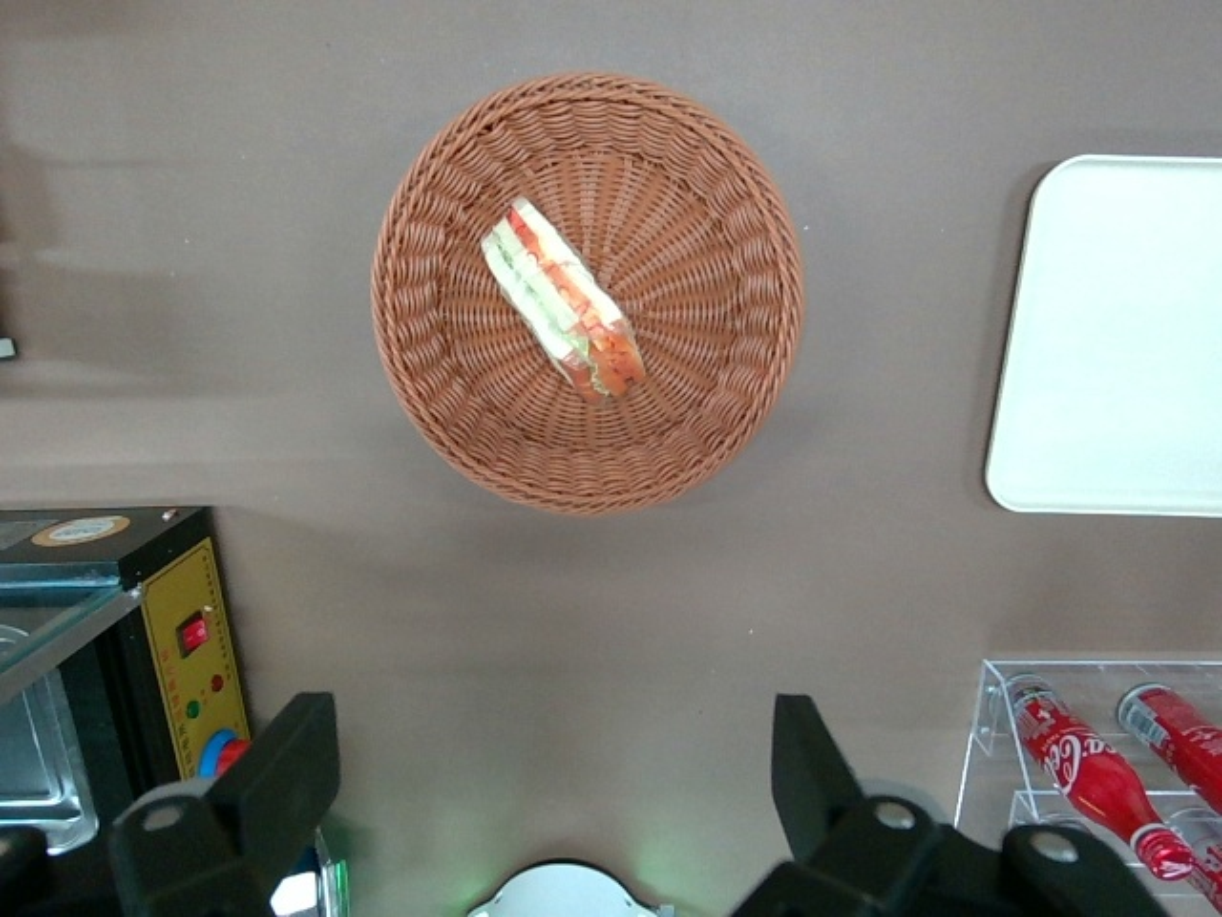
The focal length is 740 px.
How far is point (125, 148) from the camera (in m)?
0.53
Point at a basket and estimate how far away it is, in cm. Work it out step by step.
Pixel: (673, 211)
Edges: (587, 73), (587, 514)
Apparent size = 514 − 73 = 441 px
Real size ≈ 29.2 cm
Depth = focal length × real size / apparent size = 740 × 29.2 / 441 = 49.0 cm
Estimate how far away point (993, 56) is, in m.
0.51
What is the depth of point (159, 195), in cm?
53.6
